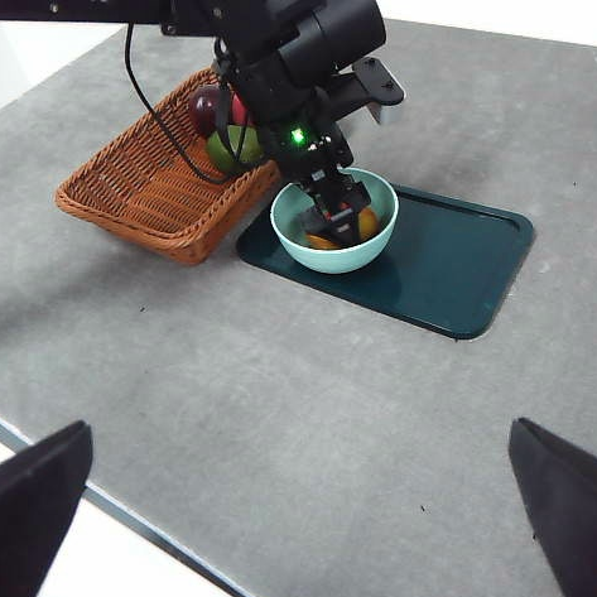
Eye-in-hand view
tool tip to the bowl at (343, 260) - 39.8 cm
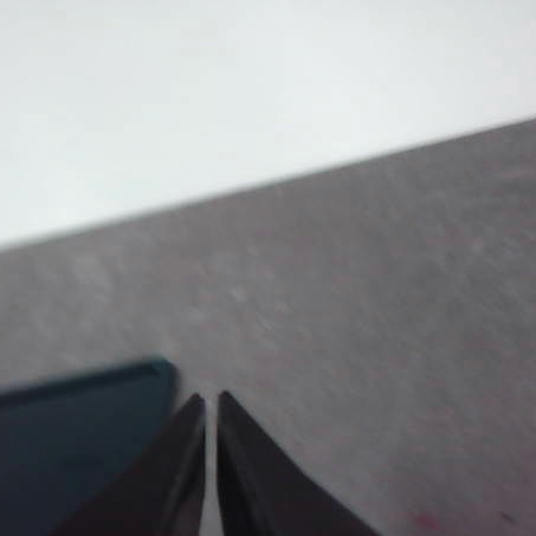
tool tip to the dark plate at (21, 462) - 29.6 cm
